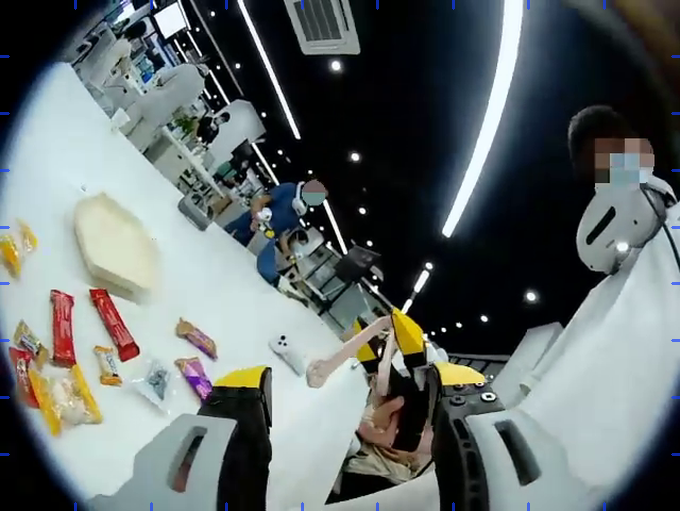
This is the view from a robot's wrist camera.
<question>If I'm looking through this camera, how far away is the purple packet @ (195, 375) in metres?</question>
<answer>0.219 m</answer>
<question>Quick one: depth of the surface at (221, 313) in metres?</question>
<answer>0.467 m</answer>
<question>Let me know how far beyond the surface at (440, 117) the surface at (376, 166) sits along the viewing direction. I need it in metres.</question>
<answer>1.552 m</answer>
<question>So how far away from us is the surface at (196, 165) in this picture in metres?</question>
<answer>2.274 m</answer>
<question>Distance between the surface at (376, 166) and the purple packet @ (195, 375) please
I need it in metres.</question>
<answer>3.739 m</answer>
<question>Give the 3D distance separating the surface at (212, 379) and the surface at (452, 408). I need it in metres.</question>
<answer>0.339 m</answer>
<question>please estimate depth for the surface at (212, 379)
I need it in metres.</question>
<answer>0.264 m</answer>
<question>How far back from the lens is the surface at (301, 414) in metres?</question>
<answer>0.385 m</answer>
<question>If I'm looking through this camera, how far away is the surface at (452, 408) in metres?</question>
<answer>0.062 m</answer>
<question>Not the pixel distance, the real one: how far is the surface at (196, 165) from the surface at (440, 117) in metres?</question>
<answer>3.026 m</answer>
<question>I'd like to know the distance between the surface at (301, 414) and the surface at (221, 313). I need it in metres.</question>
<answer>0.293 m</answer>
